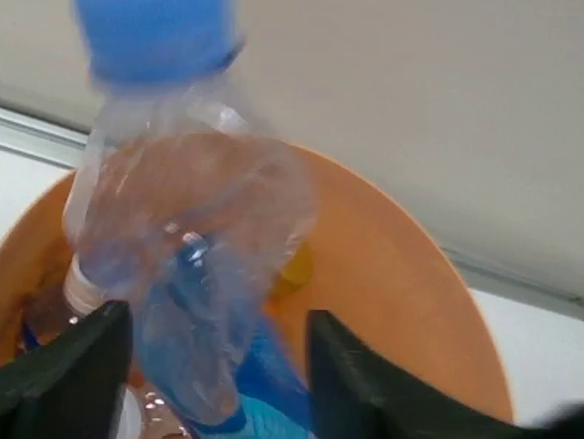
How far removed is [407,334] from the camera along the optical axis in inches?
12.37

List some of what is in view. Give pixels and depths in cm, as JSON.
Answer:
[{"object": "large round pale-orange plastic bin", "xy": [407, 297], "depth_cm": 31.1}]

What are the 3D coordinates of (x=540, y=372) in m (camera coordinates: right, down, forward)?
(0.267, 0.165, 0.637)

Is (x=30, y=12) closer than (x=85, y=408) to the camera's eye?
No

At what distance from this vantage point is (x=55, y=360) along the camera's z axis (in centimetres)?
9.8

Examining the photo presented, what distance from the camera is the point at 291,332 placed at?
37.1 cm

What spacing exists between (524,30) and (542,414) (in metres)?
0.39

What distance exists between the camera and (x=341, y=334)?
0.12 meters

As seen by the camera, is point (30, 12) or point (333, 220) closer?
point (333, 220)

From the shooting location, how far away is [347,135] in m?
0.52

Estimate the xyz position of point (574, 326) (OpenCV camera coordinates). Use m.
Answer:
(0.330, 0.127, 0.699)

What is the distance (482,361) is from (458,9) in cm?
25.0

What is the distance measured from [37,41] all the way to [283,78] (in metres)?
0.20

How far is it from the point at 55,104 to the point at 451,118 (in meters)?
0.34

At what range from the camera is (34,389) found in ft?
0.28

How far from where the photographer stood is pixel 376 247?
30.8 cm

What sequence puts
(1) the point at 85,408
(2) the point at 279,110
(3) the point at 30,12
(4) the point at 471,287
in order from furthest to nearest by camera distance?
1. (4) the point at 471,287
2. (2) the point at 279,110
3. (3) the point at 30,12
4. (1) the point at 85,408

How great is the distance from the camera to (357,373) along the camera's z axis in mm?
98
